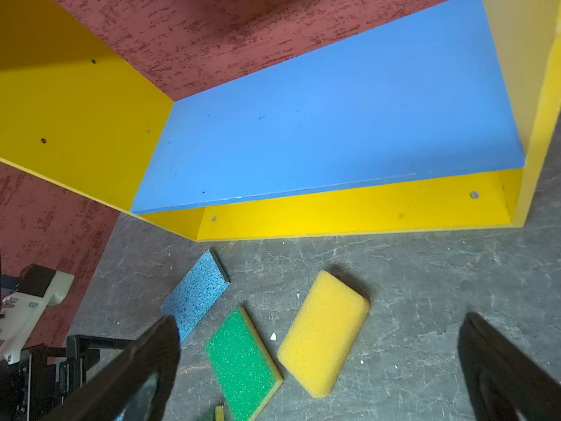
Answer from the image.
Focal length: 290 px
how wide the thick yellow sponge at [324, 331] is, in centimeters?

That'd be about 7.3 cm.

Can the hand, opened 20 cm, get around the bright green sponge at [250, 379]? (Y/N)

Y

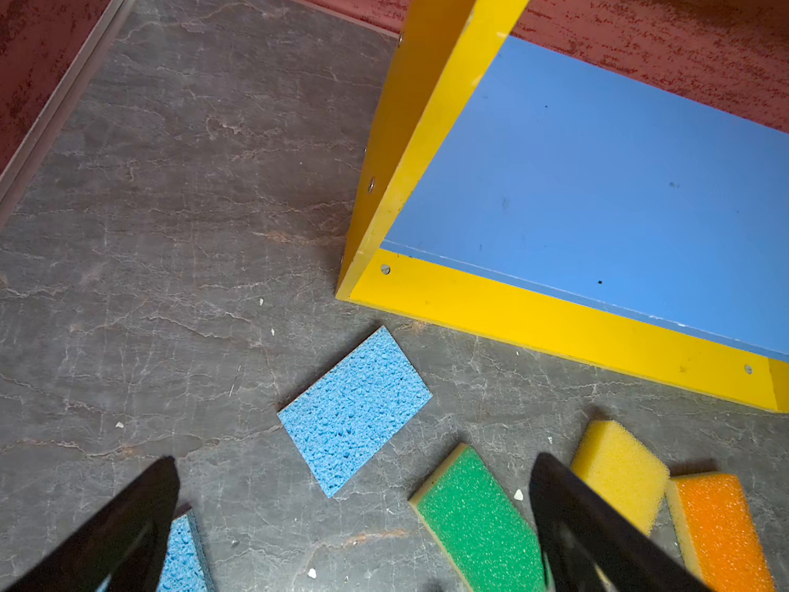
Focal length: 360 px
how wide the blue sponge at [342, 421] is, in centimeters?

That'd be about 7.5 cm.

